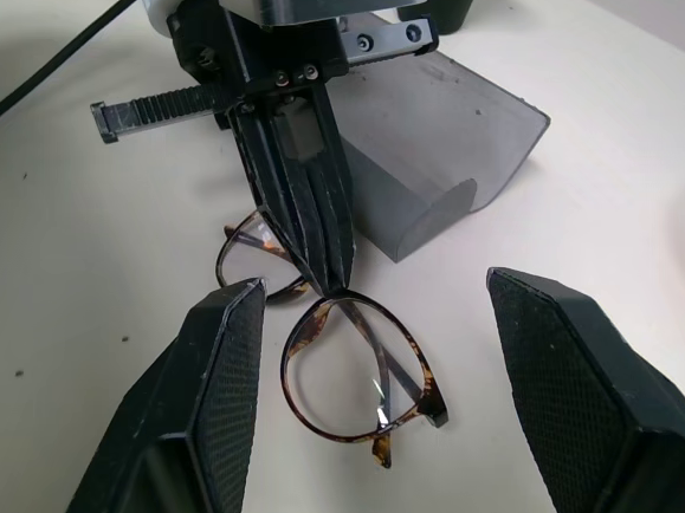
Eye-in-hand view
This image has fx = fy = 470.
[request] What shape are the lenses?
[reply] Roughly round
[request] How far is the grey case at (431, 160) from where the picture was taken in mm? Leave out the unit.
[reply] 246
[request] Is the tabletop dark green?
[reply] No, the tabletop is white.
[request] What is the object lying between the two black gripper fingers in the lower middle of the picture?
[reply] It is a pair of eyeglasses with a tortoiseshell-patterned frame.
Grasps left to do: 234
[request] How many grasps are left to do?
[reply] There are 234 grasps left to do.
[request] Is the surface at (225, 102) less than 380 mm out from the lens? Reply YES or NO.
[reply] YES.
